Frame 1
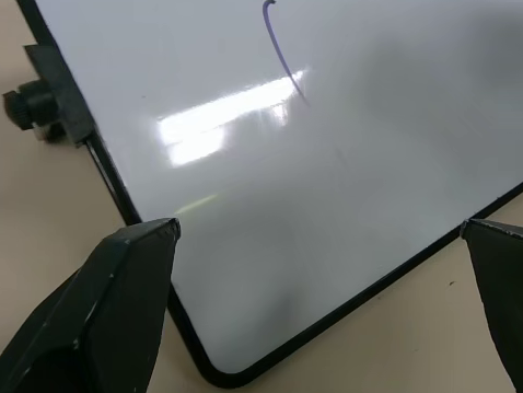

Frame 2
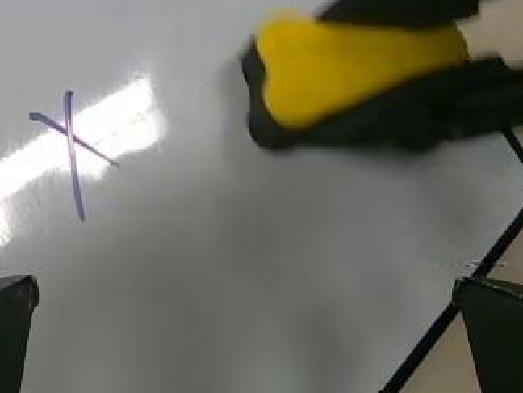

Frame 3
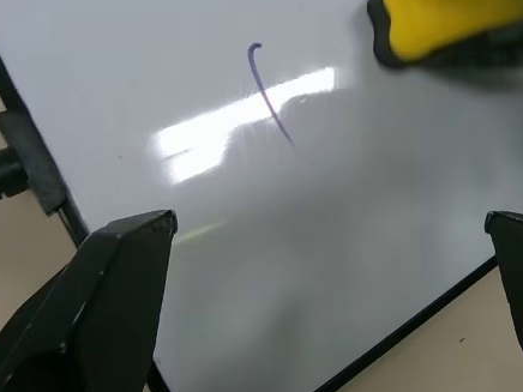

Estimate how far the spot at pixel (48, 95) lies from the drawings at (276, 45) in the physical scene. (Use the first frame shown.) roughly 3.3 inches
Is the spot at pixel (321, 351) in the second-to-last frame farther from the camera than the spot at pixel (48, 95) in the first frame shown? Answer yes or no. yes
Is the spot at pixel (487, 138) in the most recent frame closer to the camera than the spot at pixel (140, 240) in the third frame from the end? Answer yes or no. no
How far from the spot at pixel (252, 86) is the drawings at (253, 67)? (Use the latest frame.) roughly 0.3 inches
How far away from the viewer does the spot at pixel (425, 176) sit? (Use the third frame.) roughly 7.5 inches
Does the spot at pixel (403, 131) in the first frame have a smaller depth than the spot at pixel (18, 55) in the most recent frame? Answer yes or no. no
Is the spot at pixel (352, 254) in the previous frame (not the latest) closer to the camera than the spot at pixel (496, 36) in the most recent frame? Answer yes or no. no
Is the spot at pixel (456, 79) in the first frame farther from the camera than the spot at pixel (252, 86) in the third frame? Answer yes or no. yes
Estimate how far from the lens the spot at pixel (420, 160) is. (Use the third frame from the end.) roughly 7.3 inches
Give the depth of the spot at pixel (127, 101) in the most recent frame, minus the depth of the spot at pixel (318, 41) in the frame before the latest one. -1.0 inches
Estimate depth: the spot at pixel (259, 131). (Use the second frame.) roughly 7.9 inches
